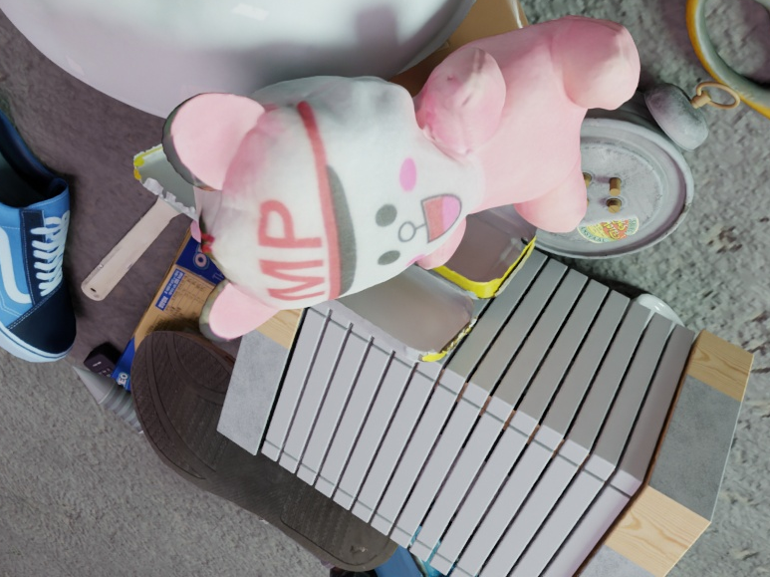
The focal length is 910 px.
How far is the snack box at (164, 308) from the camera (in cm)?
73.6
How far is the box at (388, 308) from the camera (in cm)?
51.6
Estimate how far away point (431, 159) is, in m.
0.38
